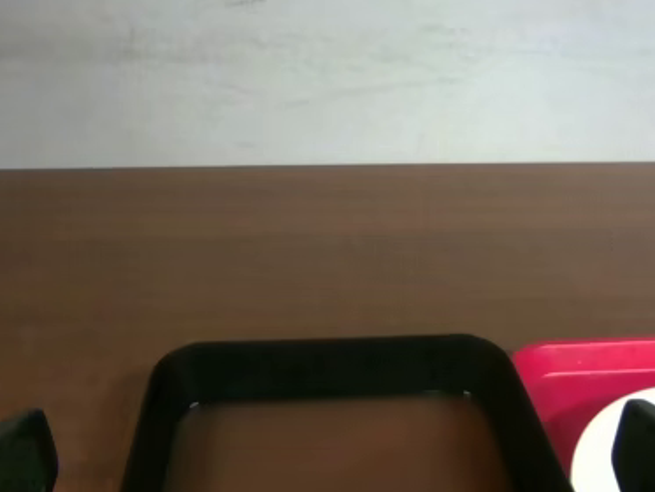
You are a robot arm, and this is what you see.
Determine whether the spot at (626, 97) or the spot at (141, 276) is closer to the camera.
Answer:
spot at (141, 276)
Need depth of the spot at (443, 452) from the camera. I need it in centimeters. Roughly is fine.
Answer:
30
please estimate depth for the spot at (420, 120)
I need it in centimeters. Roughly is fine.
Answer:
63
How far is the spot at (116, 109) from where the picture was taken, in centimeters? Roughly is fine.
Answer:
61
What distance is the spot at (552, 484) from the camera at, in centimeters? Roughly is fine.
Answer:
25
How far does the spot at (102, 109) sit from the spot at (626, 97), in centimeters? Roughly is fine.
Answer:
57
